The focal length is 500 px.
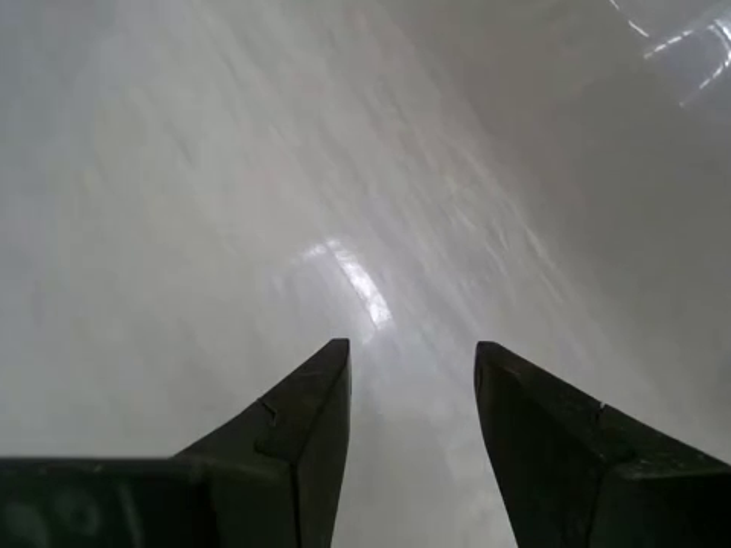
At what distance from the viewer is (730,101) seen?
10.55 inches

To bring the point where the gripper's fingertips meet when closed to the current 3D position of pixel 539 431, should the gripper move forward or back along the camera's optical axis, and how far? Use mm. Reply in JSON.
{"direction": "back", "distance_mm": 35}

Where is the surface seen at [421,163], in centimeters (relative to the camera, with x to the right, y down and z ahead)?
(2.5, -4.9, 22.0)

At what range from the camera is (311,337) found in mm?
191

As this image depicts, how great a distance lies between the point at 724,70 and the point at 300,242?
0.256 m

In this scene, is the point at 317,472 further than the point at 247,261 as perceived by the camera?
No

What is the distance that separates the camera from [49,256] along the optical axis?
0.600 ft

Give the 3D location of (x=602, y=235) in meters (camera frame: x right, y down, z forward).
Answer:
(0.113, -0.019, 0.234)

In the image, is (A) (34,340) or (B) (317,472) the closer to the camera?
(B) (317,472)

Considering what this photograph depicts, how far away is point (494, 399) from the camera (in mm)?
92

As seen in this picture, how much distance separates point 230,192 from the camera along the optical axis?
200 mm

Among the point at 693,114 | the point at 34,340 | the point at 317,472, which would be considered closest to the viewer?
the point at 317,472

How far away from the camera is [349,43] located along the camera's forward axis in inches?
8.99

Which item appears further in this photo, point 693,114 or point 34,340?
point 693,114

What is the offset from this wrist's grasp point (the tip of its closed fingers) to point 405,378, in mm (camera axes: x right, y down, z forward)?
(6, 22, 85)

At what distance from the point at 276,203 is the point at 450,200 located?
7.6 centimetres

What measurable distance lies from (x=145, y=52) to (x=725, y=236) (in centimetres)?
29.2

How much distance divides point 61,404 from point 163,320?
1.75 inches

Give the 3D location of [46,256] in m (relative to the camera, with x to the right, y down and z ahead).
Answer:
(-0.120, -0.007, 0.183)

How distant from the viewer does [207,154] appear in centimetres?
20.3

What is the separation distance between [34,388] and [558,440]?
178 mm

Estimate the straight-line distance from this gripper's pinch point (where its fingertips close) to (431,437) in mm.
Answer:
96

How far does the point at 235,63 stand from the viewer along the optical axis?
8.50 inches

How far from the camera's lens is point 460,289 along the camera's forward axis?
209mm

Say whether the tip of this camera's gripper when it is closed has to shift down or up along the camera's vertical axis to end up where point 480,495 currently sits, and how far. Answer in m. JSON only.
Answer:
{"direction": "down", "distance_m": 0.068}

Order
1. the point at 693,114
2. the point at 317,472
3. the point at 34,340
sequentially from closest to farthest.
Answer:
the point at 317,472 < the point at 34,340 < the point at 693,114

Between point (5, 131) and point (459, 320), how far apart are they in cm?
19.8
